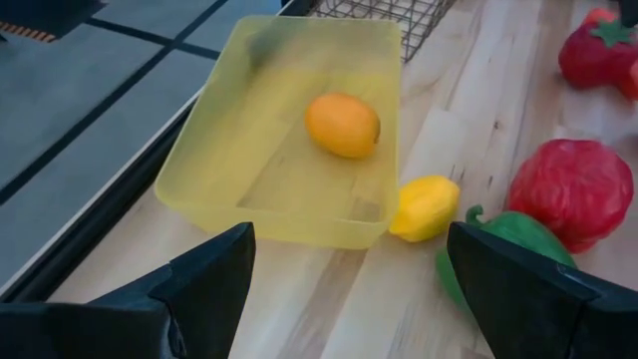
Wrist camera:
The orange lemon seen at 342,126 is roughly 2.9 in across.
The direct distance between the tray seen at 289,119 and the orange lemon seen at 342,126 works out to 3.8 in.
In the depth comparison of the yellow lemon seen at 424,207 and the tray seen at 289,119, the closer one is the yellow lemon.
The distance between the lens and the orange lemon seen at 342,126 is 11.8 in.
